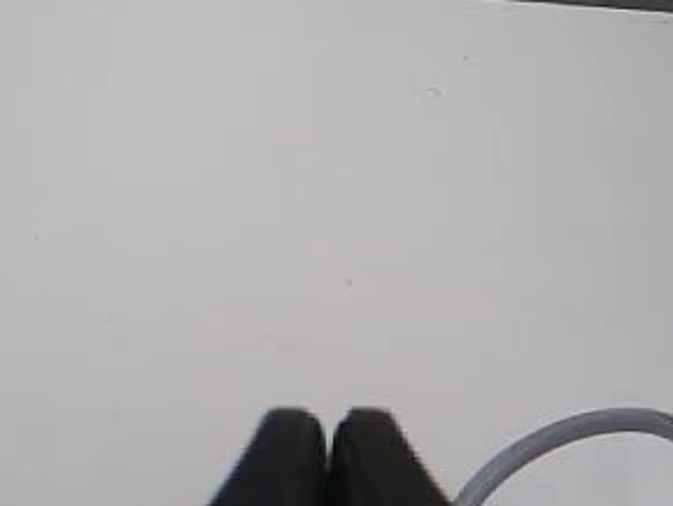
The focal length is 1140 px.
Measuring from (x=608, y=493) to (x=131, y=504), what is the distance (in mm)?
149

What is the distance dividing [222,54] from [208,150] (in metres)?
0.102

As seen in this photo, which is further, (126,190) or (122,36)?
(122,36)

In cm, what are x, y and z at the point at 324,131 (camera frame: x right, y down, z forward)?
(-0.6, -5.8, 54.9)

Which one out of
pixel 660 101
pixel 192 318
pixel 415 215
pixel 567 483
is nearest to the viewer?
pixel 567 483

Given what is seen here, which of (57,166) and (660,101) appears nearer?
(57,166)

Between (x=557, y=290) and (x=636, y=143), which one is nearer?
(x=557, y=290)

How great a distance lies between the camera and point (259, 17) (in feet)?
2.142

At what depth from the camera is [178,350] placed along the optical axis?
409 millimetres

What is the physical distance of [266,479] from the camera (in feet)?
0.324

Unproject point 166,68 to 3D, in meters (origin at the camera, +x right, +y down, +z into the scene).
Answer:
(-0.089, -0.096, 0.594)

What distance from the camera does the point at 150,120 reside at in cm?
54.7

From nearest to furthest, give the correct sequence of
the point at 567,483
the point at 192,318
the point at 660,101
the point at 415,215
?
the point at 567,483 → the point at 192,318 → the point at 415,215 → the point at 660,101

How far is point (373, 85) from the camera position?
1.936 feet

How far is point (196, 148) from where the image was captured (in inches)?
20.82

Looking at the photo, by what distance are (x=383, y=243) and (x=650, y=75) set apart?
226 millimetres

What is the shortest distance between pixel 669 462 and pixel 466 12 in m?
0.362

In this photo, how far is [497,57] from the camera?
0.626m

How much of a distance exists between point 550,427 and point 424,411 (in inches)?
1.65

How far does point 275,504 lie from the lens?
0.310 ft

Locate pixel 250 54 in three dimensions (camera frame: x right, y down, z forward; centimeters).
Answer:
(-4.6, -10.6, 61.3)

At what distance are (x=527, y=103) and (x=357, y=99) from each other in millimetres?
86

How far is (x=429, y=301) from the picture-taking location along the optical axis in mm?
442
